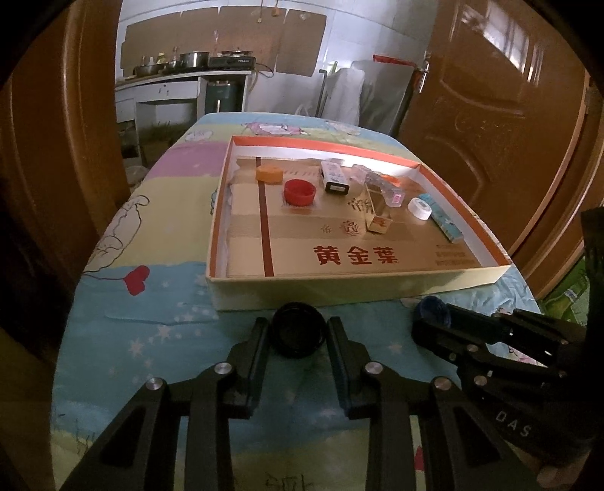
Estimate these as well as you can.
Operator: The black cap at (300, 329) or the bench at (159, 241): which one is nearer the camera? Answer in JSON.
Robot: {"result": "black cap"}
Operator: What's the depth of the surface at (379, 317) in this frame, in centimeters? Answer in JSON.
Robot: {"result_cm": 15.2}
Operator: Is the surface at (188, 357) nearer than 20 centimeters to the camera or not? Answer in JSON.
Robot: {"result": true}
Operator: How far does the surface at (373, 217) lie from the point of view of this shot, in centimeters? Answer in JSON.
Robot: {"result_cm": 19.9}
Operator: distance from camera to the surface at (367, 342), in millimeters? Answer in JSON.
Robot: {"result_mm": 139}
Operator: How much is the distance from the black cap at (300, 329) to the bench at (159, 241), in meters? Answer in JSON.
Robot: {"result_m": 0.130}
